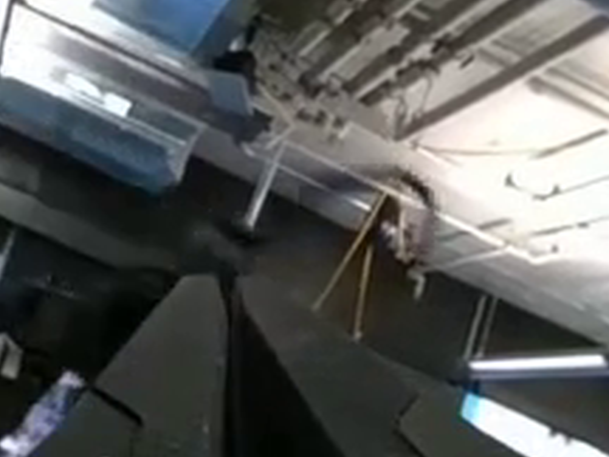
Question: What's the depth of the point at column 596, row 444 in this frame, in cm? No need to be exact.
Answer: 487 cm

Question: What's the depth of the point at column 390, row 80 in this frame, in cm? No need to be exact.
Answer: 364 cm

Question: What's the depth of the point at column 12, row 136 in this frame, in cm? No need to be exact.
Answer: 426 cm

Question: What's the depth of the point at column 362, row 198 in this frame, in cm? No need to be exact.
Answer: 444 cm

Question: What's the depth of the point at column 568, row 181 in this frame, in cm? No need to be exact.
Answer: 381 cm

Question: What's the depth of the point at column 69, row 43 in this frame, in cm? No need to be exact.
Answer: 399 cm

